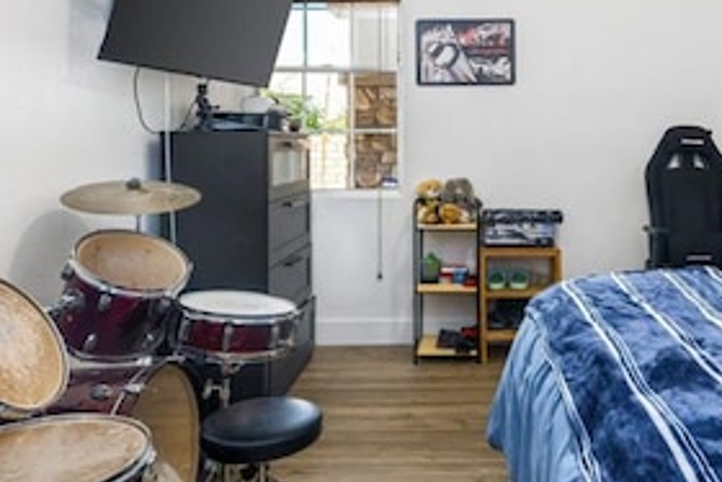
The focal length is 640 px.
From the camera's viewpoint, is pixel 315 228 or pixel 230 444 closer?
pixel 230 444

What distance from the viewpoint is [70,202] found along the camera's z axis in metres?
2.24

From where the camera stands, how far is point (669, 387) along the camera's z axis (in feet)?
3.91

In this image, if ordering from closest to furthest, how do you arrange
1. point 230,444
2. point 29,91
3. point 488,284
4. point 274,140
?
point 230,444 < point 29,91 < point 274,140 < point 488,284

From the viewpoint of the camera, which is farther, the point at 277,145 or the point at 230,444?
the point at 277,145

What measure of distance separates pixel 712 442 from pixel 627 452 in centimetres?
14

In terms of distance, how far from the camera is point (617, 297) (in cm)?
184

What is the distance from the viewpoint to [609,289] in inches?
76.4

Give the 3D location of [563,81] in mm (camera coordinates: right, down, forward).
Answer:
(1248, -983, 3667)

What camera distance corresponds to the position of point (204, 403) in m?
2.43

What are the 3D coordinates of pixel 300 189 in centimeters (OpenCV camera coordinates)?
(-28, -30, 355)

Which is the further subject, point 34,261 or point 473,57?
point 473,57

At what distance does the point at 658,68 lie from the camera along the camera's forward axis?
355 cm

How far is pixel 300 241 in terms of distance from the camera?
11.7 feet

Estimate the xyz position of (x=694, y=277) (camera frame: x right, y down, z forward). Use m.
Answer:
(1.12, 0.12, 2.00)

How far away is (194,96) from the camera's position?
3.53 meters

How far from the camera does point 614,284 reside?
6.53ft

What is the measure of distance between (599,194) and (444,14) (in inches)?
57.6

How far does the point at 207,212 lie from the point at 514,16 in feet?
6.81

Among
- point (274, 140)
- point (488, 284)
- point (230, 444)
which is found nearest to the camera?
point (230, 444)

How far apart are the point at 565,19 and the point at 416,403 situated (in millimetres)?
2348

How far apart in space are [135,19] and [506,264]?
7.73ft

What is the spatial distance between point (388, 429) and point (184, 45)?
1.81m
